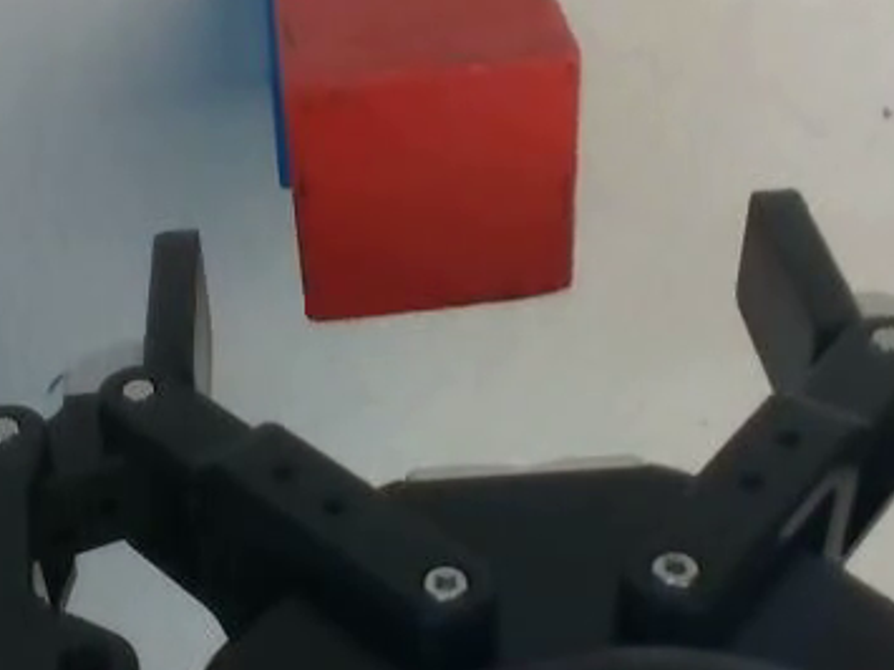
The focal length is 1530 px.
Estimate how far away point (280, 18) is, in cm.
27.1
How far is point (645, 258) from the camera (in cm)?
39.6
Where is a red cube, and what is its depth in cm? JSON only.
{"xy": [426, 69], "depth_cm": 24.9}
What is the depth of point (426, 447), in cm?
43.3
